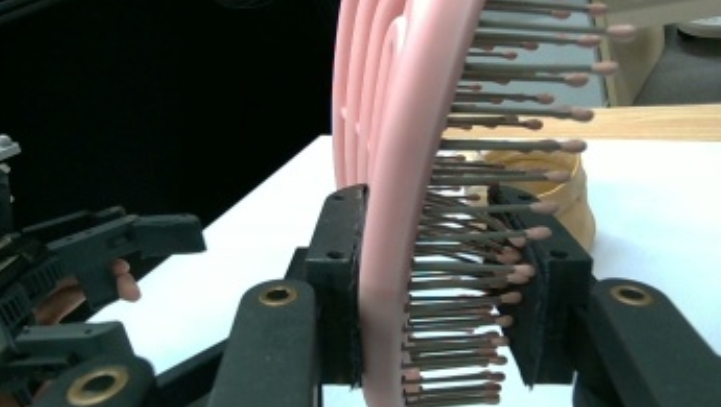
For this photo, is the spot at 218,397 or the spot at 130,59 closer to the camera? The spot at 218,397
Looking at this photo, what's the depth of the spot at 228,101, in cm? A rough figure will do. 145 cm
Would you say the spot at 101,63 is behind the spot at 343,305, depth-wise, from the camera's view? Yes
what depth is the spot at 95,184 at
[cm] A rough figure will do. 120 cm
